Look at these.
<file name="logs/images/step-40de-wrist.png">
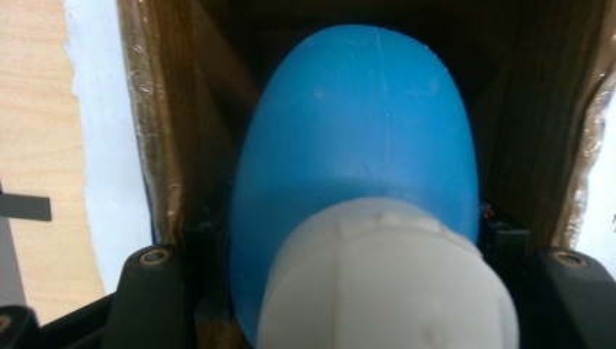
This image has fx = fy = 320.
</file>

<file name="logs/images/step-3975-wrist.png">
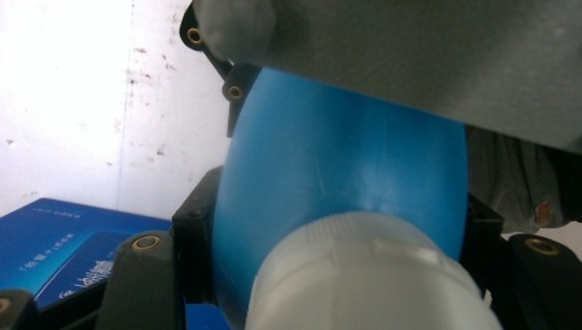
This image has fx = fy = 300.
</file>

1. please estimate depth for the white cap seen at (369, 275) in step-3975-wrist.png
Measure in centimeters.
4.8 cm
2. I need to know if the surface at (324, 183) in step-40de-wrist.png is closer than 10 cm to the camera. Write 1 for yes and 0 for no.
1
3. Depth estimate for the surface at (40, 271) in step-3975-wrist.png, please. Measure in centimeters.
23.5 cm
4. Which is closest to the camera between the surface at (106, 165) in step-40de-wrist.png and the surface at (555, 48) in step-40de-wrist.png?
the surface at (555, 48) in step-40de-wrist.png
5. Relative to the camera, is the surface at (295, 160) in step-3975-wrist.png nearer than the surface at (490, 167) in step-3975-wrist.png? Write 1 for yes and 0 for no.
1
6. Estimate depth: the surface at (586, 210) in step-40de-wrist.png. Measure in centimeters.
24.7 cm
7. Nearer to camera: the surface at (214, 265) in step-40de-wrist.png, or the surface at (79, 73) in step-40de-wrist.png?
the surface at (214, 265) in step-40de-wrist.png
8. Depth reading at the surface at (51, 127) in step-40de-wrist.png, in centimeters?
23.3 cm
